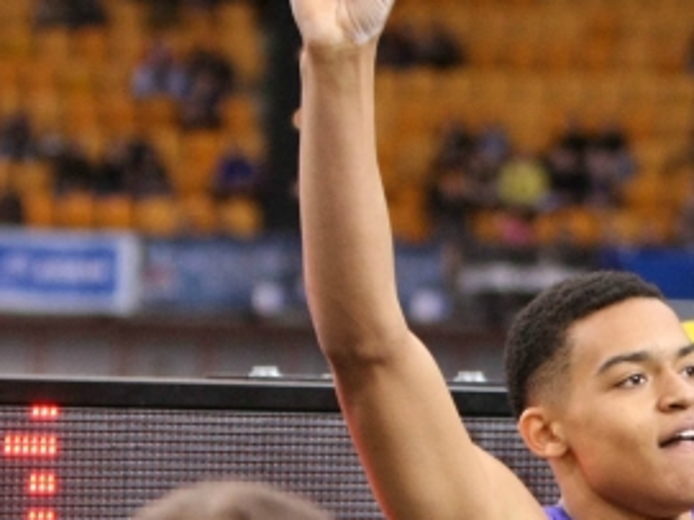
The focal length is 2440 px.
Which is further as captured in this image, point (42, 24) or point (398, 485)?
point (42, 24)

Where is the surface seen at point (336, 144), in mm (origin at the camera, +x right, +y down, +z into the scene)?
(-12, -138, 2942)

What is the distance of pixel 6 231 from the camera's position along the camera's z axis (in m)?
25.5

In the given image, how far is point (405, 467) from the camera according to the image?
10.2 ft

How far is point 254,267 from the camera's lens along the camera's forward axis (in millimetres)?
25295

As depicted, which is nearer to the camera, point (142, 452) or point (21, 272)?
point (142, 452)

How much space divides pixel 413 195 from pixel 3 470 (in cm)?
2363

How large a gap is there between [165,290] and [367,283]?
22.5 metres

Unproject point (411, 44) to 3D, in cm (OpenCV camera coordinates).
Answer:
(79, -263, 3007)

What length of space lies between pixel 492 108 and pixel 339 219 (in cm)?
2647

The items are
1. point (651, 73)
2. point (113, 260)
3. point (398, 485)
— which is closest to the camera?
point (398, 485)

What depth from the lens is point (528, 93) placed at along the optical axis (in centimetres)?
2944

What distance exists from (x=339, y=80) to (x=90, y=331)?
2306cm

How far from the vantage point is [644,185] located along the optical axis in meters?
27.9

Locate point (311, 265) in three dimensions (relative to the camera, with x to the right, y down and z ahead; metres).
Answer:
(-0.04, 0.01, 3.00)

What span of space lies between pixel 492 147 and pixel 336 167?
2532 centimetres

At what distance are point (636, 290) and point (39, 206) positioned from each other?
967 inches

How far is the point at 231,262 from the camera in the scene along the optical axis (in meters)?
25.3

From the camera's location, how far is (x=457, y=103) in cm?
2942

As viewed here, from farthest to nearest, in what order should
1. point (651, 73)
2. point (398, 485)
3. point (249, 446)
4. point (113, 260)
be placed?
point (651, 73), point (113, 260), point (249, 446), point (398, 485)

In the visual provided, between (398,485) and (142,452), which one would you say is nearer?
(398,485)

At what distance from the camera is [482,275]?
24745 mm

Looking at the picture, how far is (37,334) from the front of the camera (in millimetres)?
25920
